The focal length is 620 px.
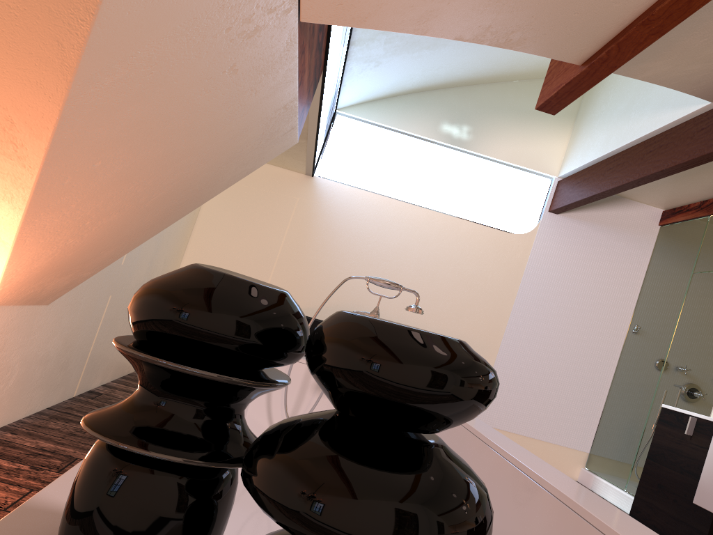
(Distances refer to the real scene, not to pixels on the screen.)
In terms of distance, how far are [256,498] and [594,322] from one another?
555 centimetres

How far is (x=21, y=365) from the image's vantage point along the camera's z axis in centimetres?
264

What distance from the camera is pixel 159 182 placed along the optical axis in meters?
2.11

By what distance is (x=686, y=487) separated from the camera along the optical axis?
2.08 meters

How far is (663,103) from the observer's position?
4.00 m

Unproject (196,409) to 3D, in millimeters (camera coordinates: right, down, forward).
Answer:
(-102, 75, 393)

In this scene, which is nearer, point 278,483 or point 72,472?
point 278,483

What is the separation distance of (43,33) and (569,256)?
16.3 ft

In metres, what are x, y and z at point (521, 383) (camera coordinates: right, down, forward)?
(1.44, 0.80, 5.38)

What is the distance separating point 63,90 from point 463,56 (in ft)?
13.2

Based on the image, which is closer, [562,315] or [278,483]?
[278,483]

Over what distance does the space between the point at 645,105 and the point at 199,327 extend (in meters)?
4.59

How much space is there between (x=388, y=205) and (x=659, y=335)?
8.05ft

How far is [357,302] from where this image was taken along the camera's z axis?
17.2 ft

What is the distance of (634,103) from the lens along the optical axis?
4.43 meters

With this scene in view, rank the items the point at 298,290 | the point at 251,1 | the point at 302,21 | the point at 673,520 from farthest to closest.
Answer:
the point at 298,290 > the point at 673,520 > the point at 302,21 > the point at 251,1

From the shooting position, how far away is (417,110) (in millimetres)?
5391

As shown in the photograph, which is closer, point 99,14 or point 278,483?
point 278,483

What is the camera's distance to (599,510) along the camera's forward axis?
1.02 meters

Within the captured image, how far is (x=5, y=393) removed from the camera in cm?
259

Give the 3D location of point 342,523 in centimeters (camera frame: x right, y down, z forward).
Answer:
(-1, 12, 31)

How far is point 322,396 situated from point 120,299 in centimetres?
199

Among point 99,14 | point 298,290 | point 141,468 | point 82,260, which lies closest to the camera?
point 141,468
